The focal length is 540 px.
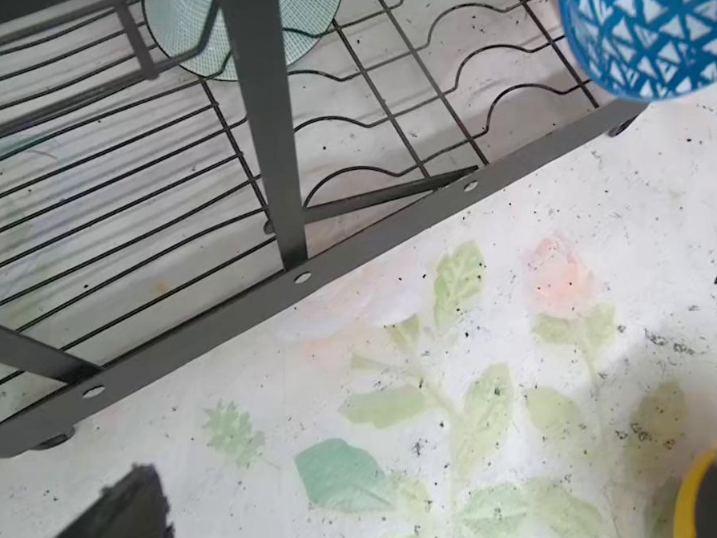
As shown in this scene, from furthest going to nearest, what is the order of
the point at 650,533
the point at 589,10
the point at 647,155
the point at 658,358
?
the point at 647,155 → the point at 658,358 → the point at 650,533 → the point at 589,10

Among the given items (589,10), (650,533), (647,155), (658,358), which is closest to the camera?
(589,10)

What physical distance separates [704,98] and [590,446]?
0.252 meters

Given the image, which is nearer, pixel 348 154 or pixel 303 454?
pixel 303 454

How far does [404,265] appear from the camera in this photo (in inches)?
12.82

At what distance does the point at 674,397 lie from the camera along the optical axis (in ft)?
1.002

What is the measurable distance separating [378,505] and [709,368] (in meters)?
0.207

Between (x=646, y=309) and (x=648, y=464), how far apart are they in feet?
0.269

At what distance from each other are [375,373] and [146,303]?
0.419ft

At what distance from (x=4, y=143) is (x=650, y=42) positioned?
35.1 cm

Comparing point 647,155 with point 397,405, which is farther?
point 647,155

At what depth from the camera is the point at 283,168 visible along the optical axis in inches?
6.90

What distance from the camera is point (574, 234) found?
0.331m

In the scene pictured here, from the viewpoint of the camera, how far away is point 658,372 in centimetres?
30.9

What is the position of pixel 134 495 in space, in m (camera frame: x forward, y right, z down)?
(0.096, -0.034, 0.032)

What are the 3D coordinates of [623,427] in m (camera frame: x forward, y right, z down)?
(0.301, 0.151, 0.083)

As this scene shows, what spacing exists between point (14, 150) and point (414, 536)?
0.981ft

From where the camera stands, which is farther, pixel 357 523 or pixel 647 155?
pixel 647 155

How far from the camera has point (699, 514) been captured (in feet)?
0.314

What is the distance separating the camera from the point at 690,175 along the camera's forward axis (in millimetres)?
341

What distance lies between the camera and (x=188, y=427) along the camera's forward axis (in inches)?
11.98

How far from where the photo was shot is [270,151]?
0.163m

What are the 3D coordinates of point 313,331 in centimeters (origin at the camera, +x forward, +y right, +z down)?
(31.6, -2.3, 3.1)
